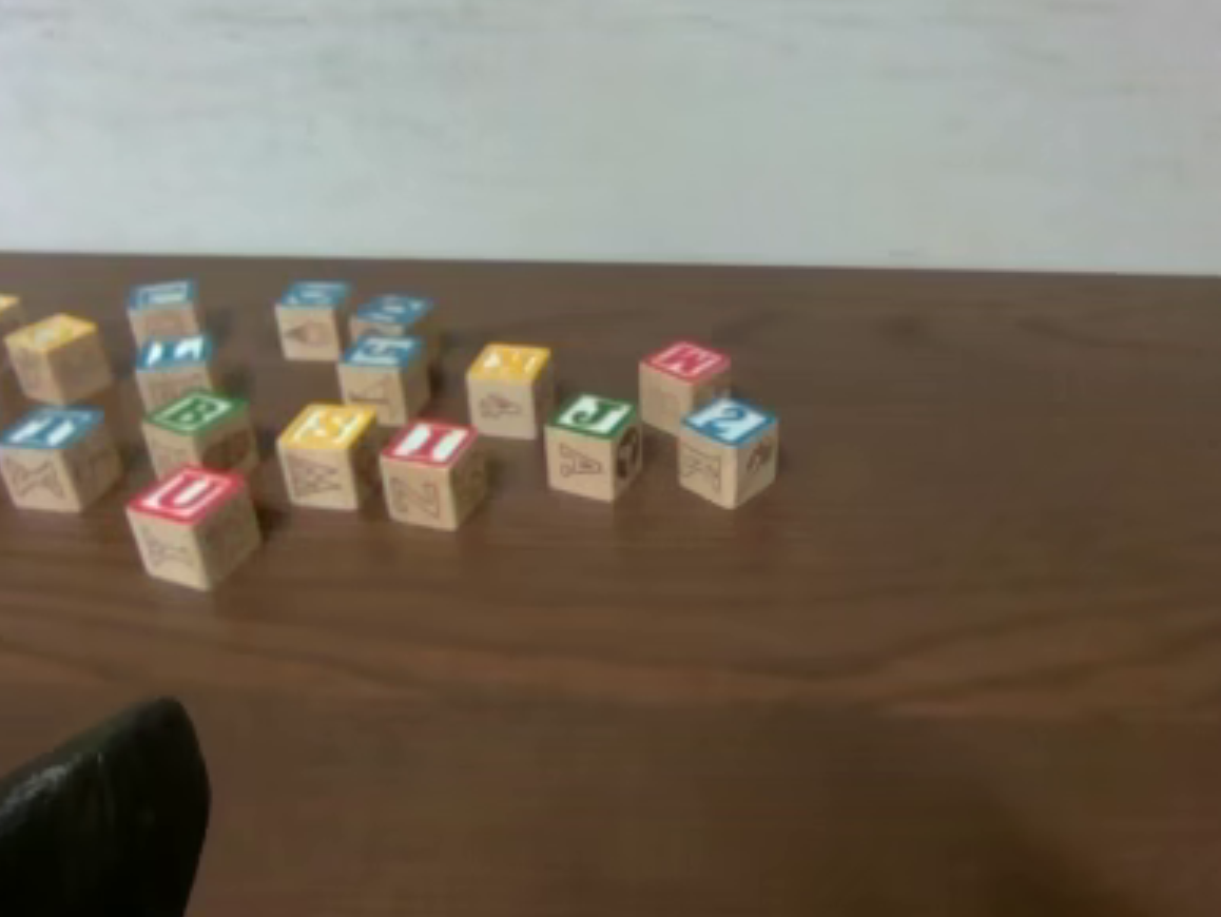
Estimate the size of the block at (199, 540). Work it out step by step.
Physical size ~ 4.3 cm
Opposite edges: (177, 472), (214, 583)
Size in the image = sqrt((214 - 177)**2 + (583 - 472)**2) = 117 px
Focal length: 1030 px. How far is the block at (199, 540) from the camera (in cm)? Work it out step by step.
Distance from the camera = focal length * physical size / size in the image = 1030 * 4.3 / 117 = 37.9 cm
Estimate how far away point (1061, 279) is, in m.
0.606
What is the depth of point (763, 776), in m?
0.298
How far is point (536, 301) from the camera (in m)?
0.577
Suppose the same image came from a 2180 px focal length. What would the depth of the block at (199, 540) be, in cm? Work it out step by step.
Distance from the camera = focal length * physical size / size in the image = 2180 * 4.3 / 117 = 80.1 cm
